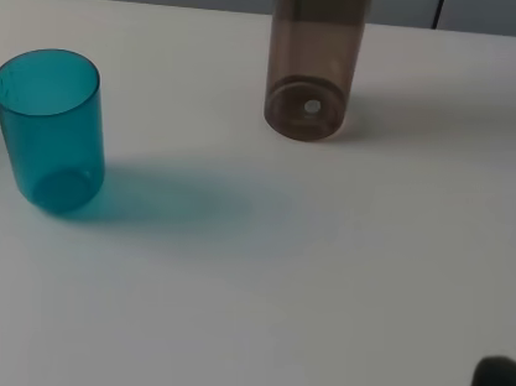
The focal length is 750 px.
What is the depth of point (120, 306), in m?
0.473
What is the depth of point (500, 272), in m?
0.494
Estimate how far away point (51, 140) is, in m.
0.485
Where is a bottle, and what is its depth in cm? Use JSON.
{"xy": [322, 12], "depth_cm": 50.7}
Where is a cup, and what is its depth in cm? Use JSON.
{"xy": [52, 131], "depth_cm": 48.0}
